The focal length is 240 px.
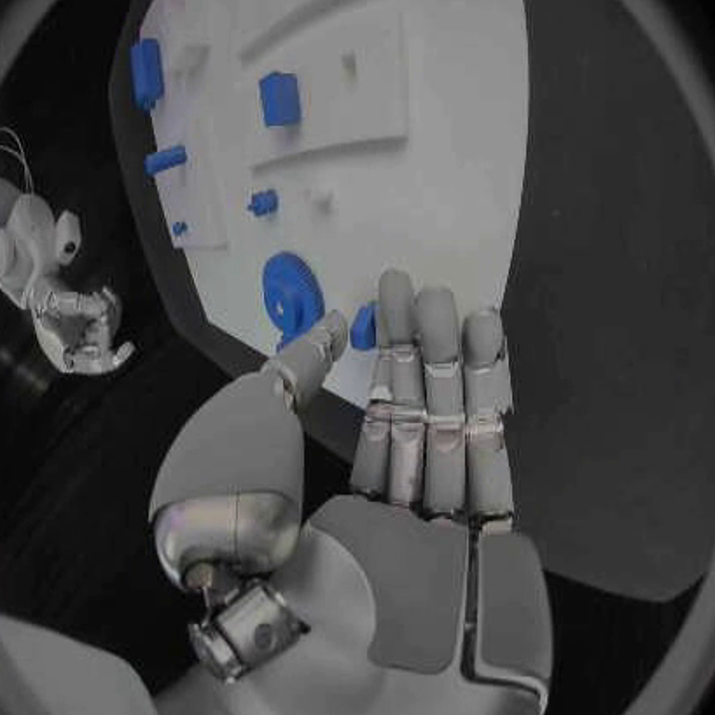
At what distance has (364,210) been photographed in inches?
4.94

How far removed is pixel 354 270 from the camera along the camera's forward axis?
0.492ft

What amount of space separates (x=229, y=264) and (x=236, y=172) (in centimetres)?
9.3

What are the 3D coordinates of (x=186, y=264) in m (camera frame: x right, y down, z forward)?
(-0.281, -0.125, 0.320)

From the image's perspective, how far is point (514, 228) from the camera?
8.9 cm

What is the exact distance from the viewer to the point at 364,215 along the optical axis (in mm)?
127

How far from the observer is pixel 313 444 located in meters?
0.341

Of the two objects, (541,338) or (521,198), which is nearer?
(521,198)

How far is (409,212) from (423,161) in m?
0.022

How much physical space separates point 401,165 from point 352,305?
8.1 cm

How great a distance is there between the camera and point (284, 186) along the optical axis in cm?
14.4

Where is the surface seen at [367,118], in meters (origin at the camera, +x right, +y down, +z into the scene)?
(0.006, -0.090, 0.090)

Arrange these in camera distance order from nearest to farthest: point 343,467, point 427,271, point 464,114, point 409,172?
1. point 464,114
2. point 409,172
3. point 427,271
4. point 343,467

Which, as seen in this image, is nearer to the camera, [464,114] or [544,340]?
[464,114]

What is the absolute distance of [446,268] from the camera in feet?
0.384

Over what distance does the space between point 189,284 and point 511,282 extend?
1.487 ft

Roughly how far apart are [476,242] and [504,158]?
3.4 centimetres

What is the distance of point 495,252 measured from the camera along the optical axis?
9.9cm

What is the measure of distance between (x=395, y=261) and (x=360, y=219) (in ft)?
0.092

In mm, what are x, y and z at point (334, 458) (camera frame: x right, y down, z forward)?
(-31, 114, 321)

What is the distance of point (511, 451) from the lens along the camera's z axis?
152 millimetres

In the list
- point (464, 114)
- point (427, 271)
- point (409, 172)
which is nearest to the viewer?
point (464, 114)

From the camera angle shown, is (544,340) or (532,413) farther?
(532,413)
